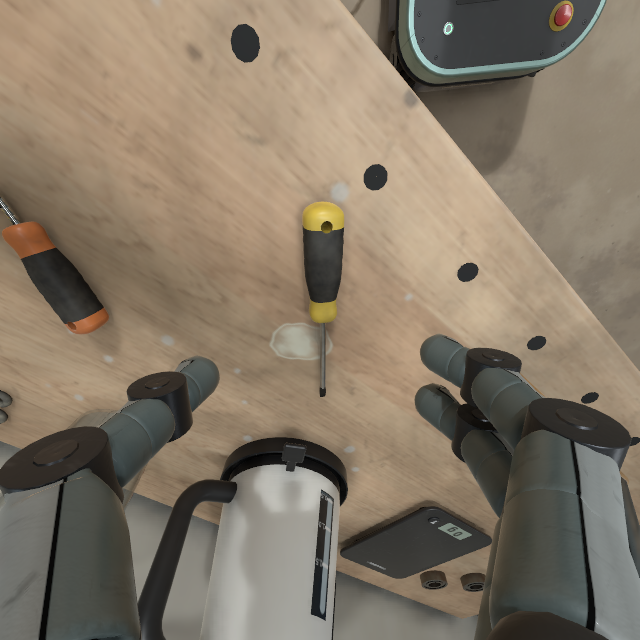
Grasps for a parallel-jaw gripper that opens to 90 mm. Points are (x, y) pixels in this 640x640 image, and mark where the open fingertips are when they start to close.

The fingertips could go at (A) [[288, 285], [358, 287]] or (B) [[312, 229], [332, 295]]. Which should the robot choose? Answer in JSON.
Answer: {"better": "A", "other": "too_narrow"}

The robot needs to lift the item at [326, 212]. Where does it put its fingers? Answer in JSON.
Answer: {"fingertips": [[292, 263], [353, 264]]}

